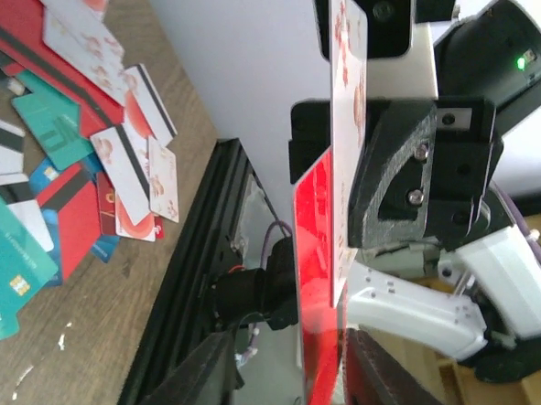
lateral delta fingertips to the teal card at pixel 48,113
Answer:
Best guess: 17.9 centimetres left.
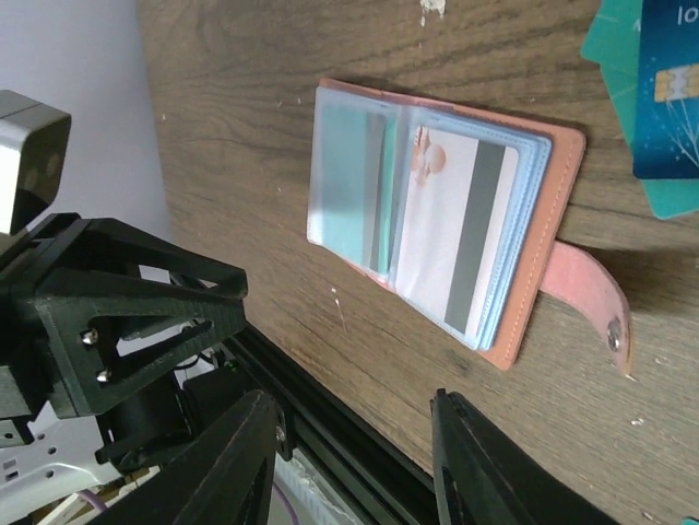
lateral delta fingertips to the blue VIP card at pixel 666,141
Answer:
Best guess: 9.3 centimetres right.
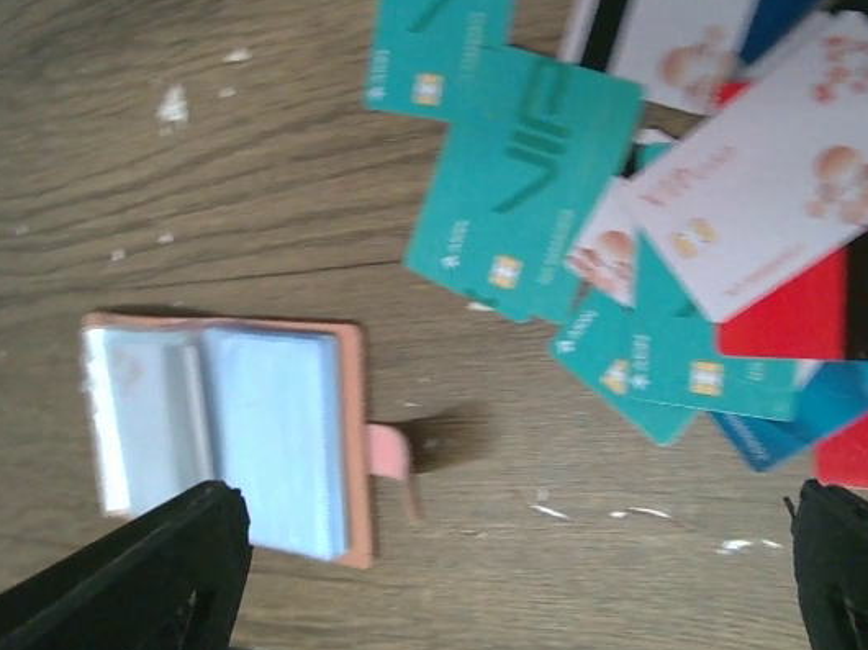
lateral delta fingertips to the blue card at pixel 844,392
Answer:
Best guess: 10.1 centimetres right.
